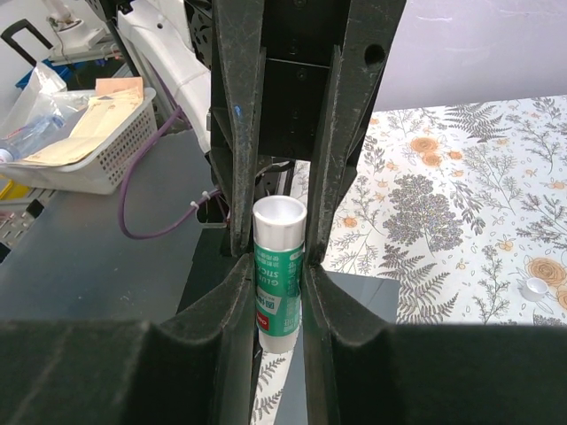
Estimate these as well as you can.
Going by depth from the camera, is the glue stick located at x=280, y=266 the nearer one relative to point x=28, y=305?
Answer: yes
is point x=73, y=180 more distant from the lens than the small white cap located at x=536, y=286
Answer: yes
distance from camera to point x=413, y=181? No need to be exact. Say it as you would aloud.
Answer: five hundred fifty-three millimetres
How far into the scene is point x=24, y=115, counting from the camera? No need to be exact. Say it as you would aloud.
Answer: seven hundred fifty-two millimetres
